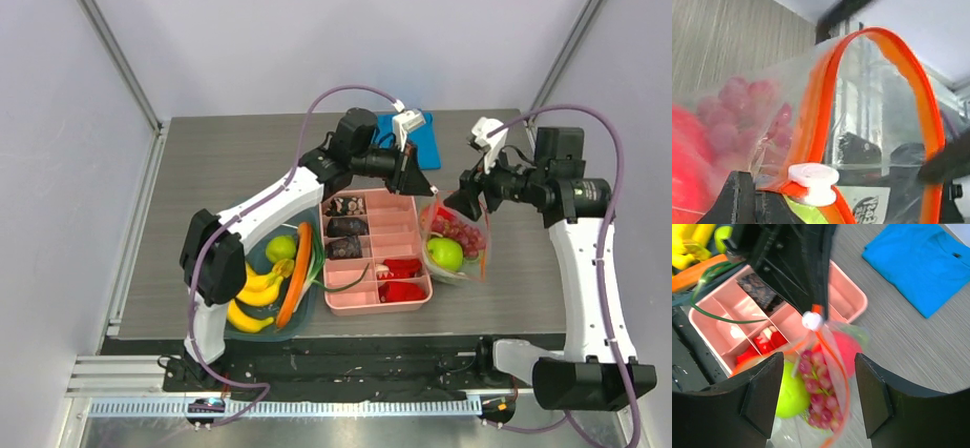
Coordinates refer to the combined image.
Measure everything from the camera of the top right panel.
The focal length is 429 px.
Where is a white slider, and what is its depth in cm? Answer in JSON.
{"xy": [812, 178], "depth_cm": 13.1}
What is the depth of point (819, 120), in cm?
15.1
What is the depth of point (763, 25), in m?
0.562
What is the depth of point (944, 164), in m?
0.148
